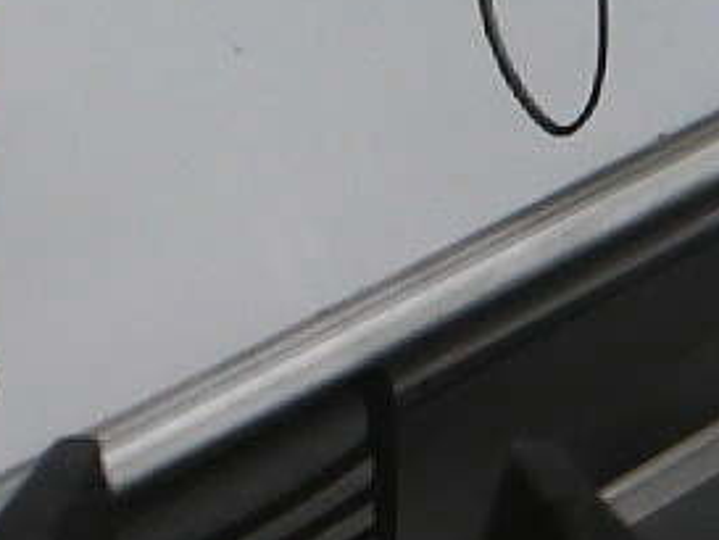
[request] Which would the camera see as farther away: the spot at pixel <322, 264> or the spot at pixel <504, 507>? Reply in plain English.
[reply] The spot at pixel <322, 264> sits farther back.
[request] Estimate depth: the spot at pixel <354, 154>. Reply in plain English.
[reply] Somewhere near 12.6 inches.
[request] Tell me the distance between the camera and the spot at pixel <375, 127>. Reply in plain English.
[reply] Its depth is about 12.6 inches.
[request] Quick one: depth of the spot at pixel <172, 93>? Reply in plain English.
[reply] It's 11.5 inches away.
[request] How far off is the spot at pixel <319, 82> from whoever took this picture? Reply in plain English.
[reply] 12.2 inches, roughly.
[request] From this vantage point, how far off is the spot at pixel <717, 130>? Reply in plain English.
[reply] It's about 14.6 inches away.
[request] how far is it the spot at pixel <319, 82> to the spot at pixel <504, 507>
Reply in plain English.
[reply] Looks like 8.4 inches.
[request] Give an estimate of the distance between the spot at pixel <717, 130> and the spot at pixel <172, 93>. Reply in plain English.
[reply] Best guess: 6.4 inches.
